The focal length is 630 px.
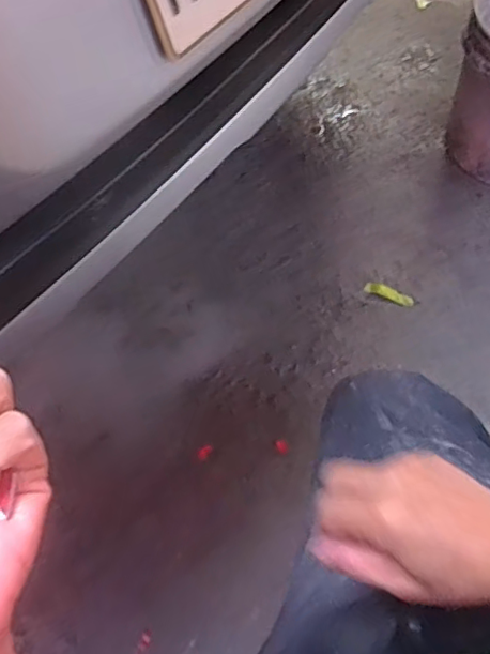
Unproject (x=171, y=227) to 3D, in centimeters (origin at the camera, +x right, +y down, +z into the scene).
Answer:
(-12.8, -17.8, 110.1)

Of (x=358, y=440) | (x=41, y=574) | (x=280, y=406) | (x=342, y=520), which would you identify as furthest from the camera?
(x=280, y=406)

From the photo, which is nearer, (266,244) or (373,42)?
(266,244)

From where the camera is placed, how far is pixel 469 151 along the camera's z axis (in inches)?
44.96

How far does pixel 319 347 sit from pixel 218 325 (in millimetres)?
166

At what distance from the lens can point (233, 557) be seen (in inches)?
36.06

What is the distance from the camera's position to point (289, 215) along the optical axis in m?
1.16

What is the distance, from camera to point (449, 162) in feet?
3.94

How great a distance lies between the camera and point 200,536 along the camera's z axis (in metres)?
0.93

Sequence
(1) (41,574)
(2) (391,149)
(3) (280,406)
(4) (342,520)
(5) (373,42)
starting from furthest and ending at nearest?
(5) (373,42) > (2) (391,149) > (3) (280,406) > (1) (41,574) > (4) (342,520)

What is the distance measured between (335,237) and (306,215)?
7.1 centimetres

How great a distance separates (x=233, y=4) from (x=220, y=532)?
69.4 cm

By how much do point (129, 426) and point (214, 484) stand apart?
15.9 centimetres

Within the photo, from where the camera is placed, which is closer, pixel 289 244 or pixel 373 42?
pixel 289 244

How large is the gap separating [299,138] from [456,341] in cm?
51.4

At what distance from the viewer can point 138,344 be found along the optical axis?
106.4 cm

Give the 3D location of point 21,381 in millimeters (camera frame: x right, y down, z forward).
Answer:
(-344, 76, 1035)

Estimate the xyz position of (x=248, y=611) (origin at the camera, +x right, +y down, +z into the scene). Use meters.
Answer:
(0.008, 0.350, 0.883)

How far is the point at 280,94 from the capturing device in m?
0.70

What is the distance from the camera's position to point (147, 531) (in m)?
0.94

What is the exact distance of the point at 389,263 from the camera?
1105mm

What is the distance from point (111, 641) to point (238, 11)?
74.9cm

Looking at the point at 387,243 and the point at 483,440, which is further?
the point at 387,243
